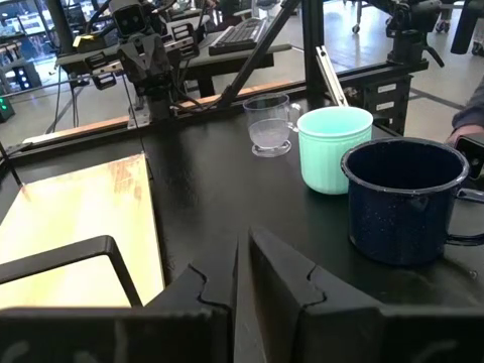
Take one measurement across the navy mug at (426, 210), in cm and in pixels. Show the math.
Physical size: about 11.6 cm
Opposite edges: (418, 139), (432, 260)
Size in the image = sqrt((432 - 418)^2 + (260 - 139)^2) = 122 px
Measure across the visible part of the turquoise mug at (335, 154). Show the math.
Physical size: about 11.4 cm
Opposite edges: (335, 107), (335, 194)
Size in the image = 194 - 107 = 87 px
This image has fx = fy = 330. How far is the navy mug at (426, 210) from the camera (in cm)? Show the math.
Depth = focal length * physical size / size in the image = 330 * 11.6 / 122 = 31.4 cm
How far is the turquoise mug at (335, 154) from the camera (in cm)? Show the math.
Depth = focal length * physical size / size in the image = 330 * 11.4 / 87 = 43.2 cm
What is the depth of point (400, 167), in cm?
34.0
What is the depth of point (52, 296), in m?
0.301
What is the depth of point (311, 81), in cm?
75.0
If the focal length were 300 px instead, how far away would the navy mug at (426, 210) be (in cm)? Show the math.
Depth = focal length * physical size / size in the image = 300 * 11.6 / 122 = 28.5 cm
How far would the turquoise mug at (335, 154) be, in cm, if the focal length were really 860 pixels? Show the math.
Depth = focal length * physical size / size in the image = 860 * 11.4 / 87 = 112.7 cm
